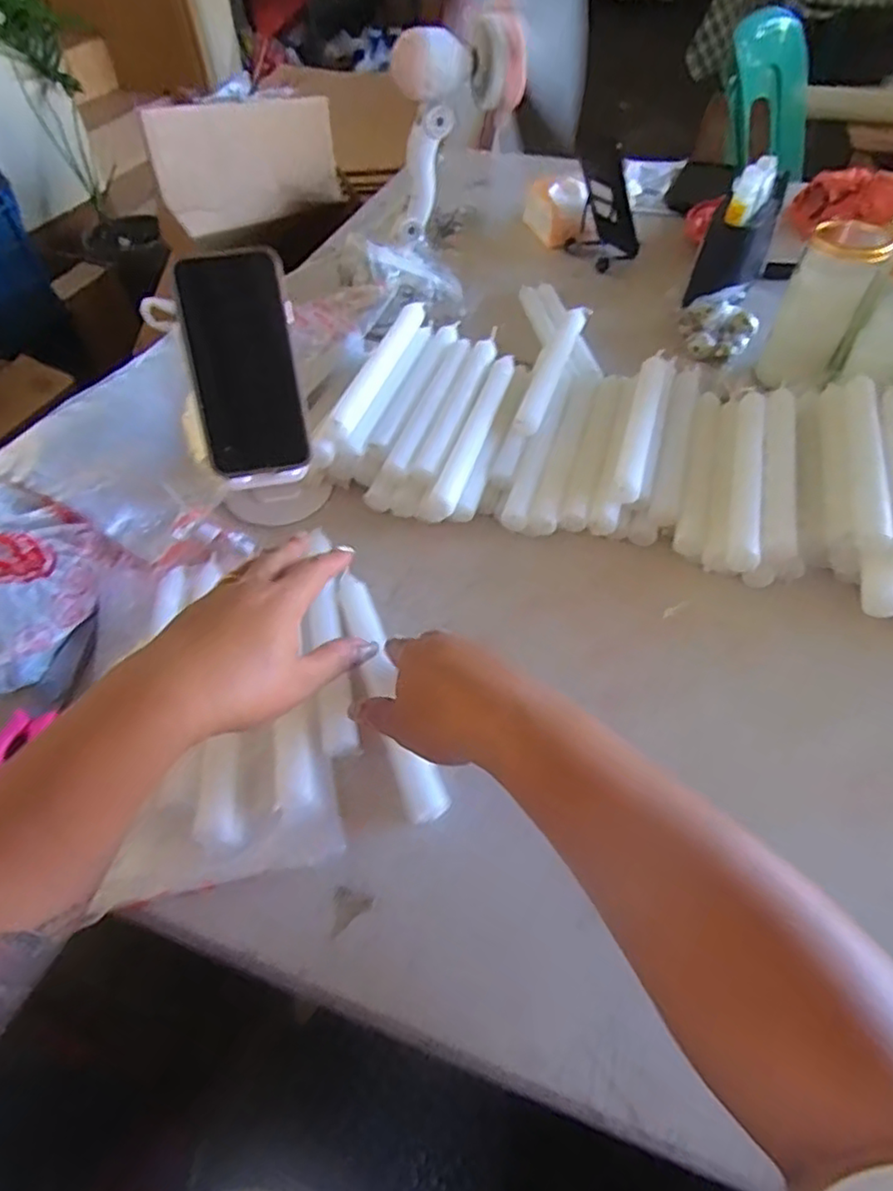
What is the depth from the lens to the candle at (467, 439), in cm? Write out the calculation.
Edges: (513, 360), (428, 522)
Physical size across the view: about 15.7 cm
Size in pixels = sqrt((513 - 428)^2 + (522 - 360)^2) = 183 px
Focal length: about 630 px
Distance from the camera = focal length * physical size / size in pixels = 630 * 15.7 / 183 = 54.0 cm
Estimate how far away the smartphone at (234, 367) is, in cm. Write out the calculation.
Edges: (222, 252), (260, 485)
Physical size across the view: about 17.7 cm
Size in pixels = sqrt((260 - 222)^2 + (485 - 252)^2) = 236 px
Distance from the camera = focal length * physical size / size in pixels = 630 * 17.7 / 236 = 47.2 cm
